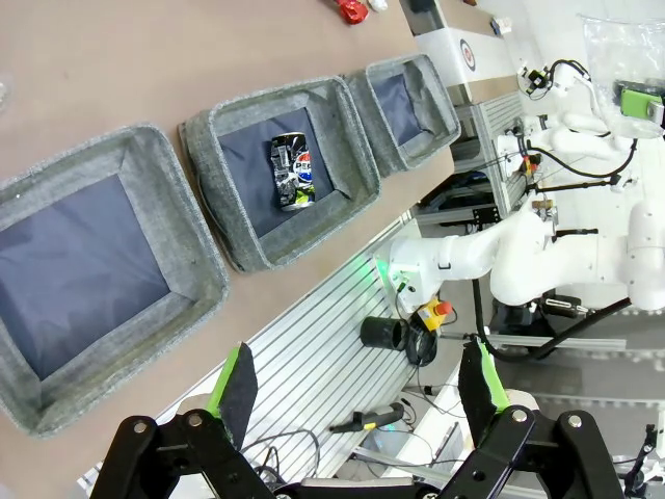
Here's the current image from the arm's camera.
### Determine whether the surface at (295, 353) or the surface at (467, 141) is closer to the camera.
A) the surface at (467, 141)
B) the surface at (295, 353)
B

### Let me know the depth of the surface at (512, 457).
A) 1.5 inches
B) 11.6 inches
C) 3.0 inches
D) 5.9 inches
C

### How far is the surface at (147, 30) from where the picture was taken?
A) 15.9 inches
B) 24.5 inches
C) 10.3 inches
A

### I'd like the distance from the camera to the surface at (225, 234).
A) 18.8 inches
B) 10.3 inches
C) 34.2 inches
A

### How far off is the surface at (96, 90) from whoever took this picture?
A) 28.9 inches
B) 14.3 inches
B

### Is the surface at (514, 187) less than 100 inches out from the lens?
A) No
B) Yes
B

### Estimate, in the real 3D scene, the distance from the surface at (295, 353) to the surface at (514, 187).
A) 207.1 inches
B) 70.0 inches
C) 356.2 inches
D) 120.4 inches
B

### How long would a straight line from the surface at (147, 30) to the surface at (467, 141) be?
A) 71.2 inches
B) 28.9 inches
C) 18.4 inches
D) 45.3 inches
A

